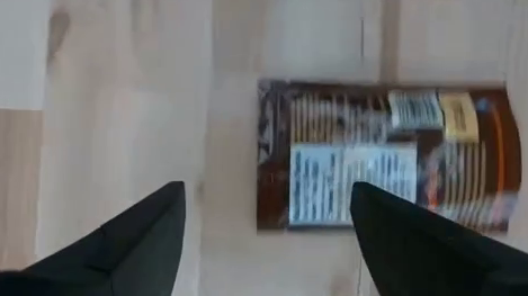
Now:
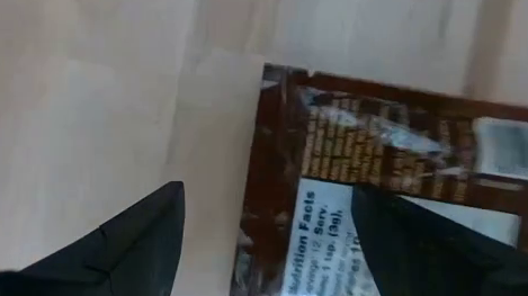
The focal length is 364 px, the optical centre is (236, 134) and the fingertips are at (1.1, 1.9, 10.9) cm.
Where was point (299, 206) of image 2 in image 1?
[292, 162]
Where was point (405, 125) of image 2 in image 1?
[347, 104]
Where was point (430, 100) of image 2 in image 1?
[360, 89]
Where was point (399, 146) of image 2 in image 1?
[345, 118]
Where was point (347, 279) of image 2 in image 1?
[328, 204]
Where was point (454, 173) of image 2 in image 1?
[378, 129]
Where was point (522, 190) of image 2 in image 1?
[417, 135]
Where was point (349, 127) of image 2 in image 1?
[315, 110]
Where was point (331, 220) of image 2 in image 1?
[313, 167]
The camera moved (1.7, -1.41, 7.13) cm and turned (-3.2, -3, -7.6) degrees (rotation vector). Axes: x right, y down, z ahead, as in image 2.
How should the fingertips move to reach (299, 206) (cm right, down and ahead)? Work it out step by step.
In image 1: (292, 162)
Lens distortion: small
Corrected for the turn = (292, 162) rotated by (3.2, 3, 7.6) degrees = (309, 150)
Disparity in y = 150 - 206 = -56 px
Pixels from centre = 150 - 134 = 16 px
Depth = (focal length · move down - pixels from centre · move ahead) / disparity = (364 · (-1.41) - 16 · 7.13) / (-56) = (-513.24 - 114.08) / (-56) = -627.32 / (-56) = 11.2 cm
Right of the camera = (x - centre x) · depth / focal length = (299 - 236) · 11.2 / 364 = 1.9 cm
Down from the camera = (y - centre y) · depth / focal length = (206 - 134) · 11.2 / 364 = 2.2 cm
From the fingertips = (right, down, depth) - fingertips = (1.9, 2.2, 11.2) - (1.1, 1.9, 10.9) = (0.8, 0.3, 0.3) cm
Is that point where the fingertips would close? yes
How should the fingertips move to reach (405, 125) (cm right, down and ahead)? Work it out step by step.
In image 1: (347, 104)
Lens distortion: small
Corrected for the turn = (347, 104) rotated by (3.2, 3, 7.6) degrees = (373, 99)
Disparity in x = 373 - 405 = -32 px
Pixels from centre = 373 - 236 = 137 px
Depth = (focal length · move right - pixels from centre · move ahead) / disparity = (364 · 1.7 - 137 · 7.13) / (-32) = (618.8 - 976.81) / (-32) = -358.01 / (-32) = 11.2 cm
Right of the camera = (x - centre x) · depth / focal length = (405 - 236) · 11.2 / 364 = 5.2 cm
Down from the camera = (y - centre y) · depth / focal length = (125 - 134) · 11.2 / 364 = -0.3 cm
From the fingertips = (right, down, depth) - fingertips = (5.2, -0.3, 11.2) - (1.1, 1.9, 10.9) = (4.1, -2.2, 0.3) cm
Is that point where the fingertips would close? no
